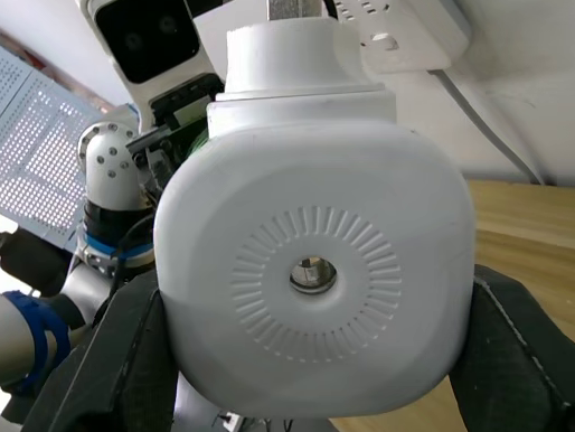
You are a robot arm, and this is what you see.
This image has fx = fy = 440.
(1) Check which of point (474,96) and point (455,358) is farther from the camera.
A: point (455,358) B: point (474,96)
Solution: B: point (474,96)
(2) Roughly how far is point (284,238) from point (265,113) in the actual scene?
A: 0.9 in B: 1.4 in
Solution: A: 0.9 in
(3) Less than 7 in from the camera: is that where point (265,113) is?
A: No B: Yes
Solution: B: Yes
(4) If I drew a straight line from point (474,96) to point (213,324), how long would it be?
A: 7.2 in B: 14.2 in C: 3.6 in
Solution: B: 14.2 in
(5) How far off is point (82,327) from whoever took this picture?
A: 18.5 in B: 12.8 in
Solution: B: 12.8 in
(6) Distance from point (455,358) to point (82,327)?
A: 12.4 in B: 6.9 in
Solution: A: 12.4 in
